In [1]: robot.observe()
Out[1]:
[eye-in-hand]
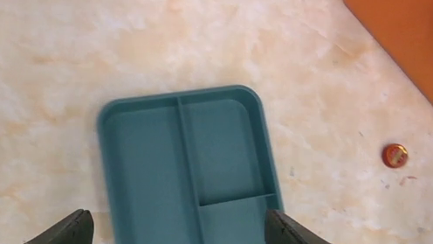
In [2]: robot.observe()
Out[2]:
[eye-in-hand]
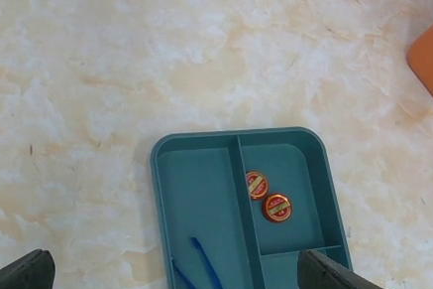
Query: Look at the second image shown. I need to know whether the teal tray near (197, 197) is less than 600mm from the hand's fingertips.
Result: yes
